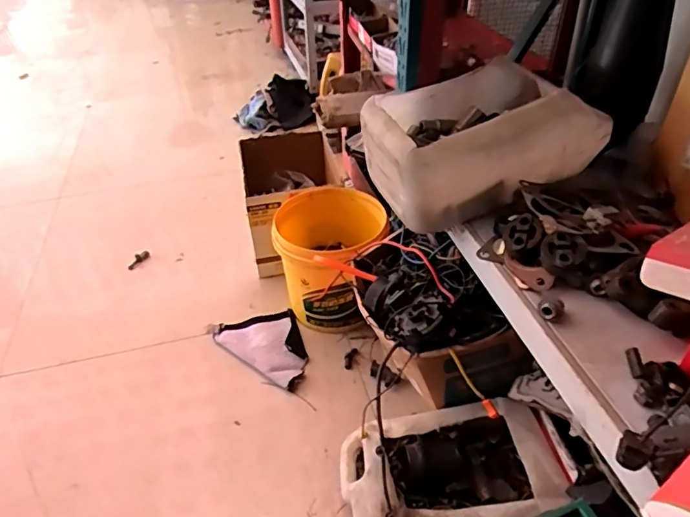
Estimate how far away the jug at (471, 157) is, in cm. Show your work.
Edge pixels: (391, 209), (610, 116)
Actual size ≈ 38.0 cm
Size in pixels = √((610 - 391)² + (209 - 116)²) = 238 px
Focal length ≈ 510 px
Distance from the camera = focal length · actual size / size in pixels = 510 · 38.0 / 238 = 81.4 cm
